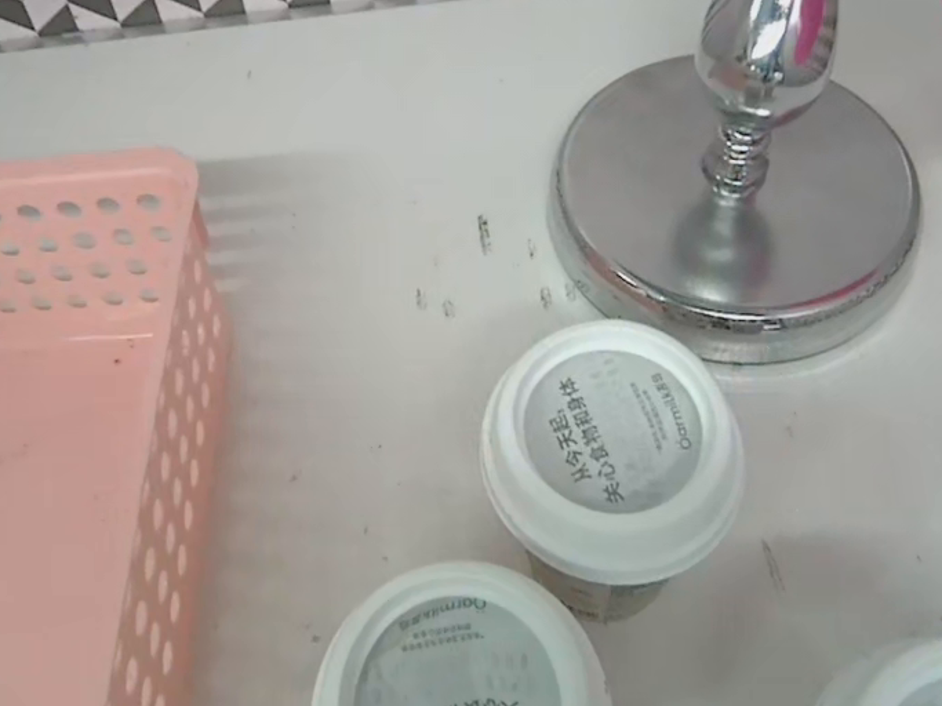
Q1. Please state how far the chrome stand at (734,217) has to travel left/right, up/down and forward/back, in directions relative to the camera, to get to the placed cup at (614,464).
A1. left by 0.075 m, down by 0.070 m, back by 0.112 m

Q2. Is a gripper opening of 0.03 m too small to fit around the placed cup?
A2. yes

